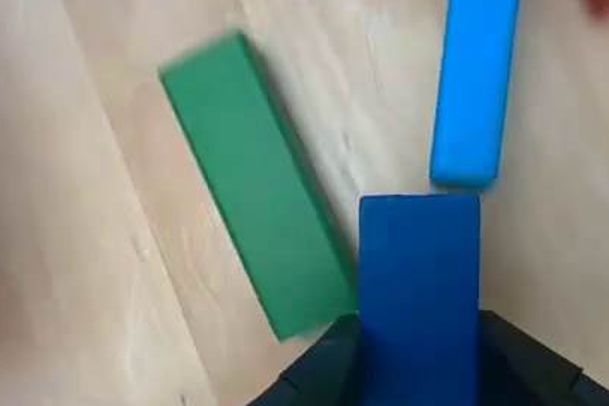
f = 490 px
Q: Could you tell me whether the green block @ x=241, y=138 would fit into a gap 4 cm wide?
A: yes
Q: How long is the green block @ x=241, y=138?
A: 7.2 cm
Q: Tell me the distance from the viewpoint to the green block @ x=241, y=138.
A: 11.7 cm
